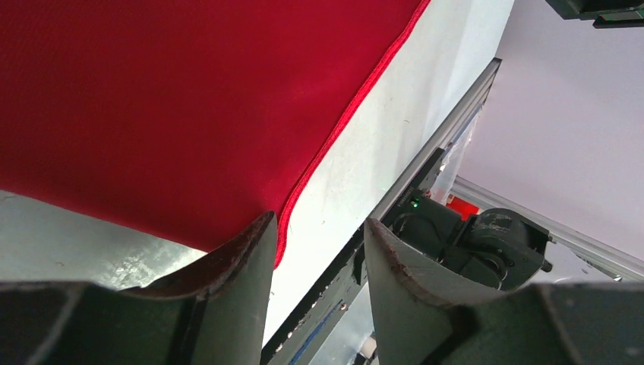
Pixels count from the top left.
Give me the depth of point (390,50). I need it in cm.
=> 17.7cm.
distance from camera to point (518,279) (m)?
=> 0.311m.
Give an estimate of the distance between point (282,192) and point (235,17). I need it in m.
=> 0.081m.
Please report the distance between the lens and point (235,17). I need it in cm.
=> 9.3cm.
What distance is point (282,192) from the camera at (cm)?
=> 15.6cm.
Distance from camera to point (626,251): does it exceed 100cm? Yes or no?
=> No.
